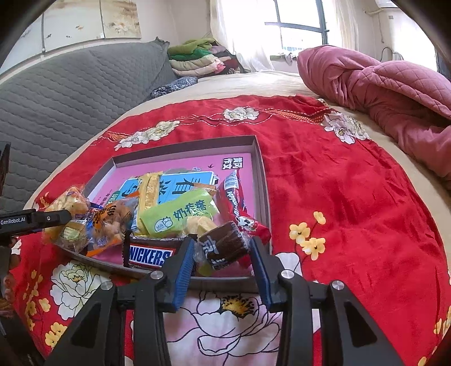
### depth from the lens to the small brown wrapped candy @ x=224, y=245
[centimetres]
11.0

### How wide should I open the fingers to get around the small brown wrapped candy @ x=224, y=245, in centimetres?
3.1

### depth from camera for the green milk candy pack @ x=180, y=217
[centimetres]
16.2

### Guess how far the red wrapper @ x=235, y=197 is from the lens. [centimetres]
16.9

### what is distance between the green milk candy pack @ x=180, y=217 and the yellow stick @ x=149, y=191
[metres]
0.063

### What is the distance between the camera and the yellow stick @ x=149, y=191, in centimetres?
19.5

